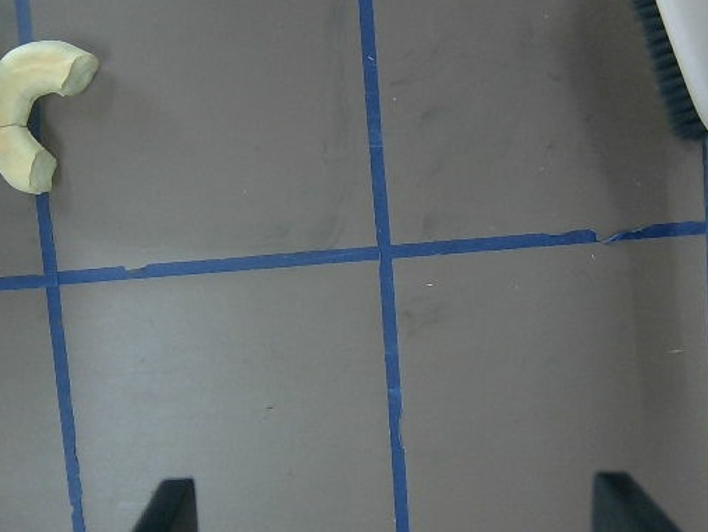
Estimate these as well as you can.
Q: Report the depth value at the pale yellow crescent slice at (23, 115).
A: 44.3 cm
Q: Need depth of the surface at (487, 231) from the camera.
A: 47.2 cm
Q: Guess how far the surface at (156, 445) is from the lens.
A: 49.0 cm
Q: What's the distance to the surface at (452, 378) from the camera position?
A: 48.4 cm
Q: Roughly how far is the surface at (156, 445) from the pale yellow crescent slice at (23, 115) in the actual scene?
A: 25.7 cm
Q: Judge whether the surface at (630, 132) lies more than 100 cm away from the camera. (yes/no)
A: no
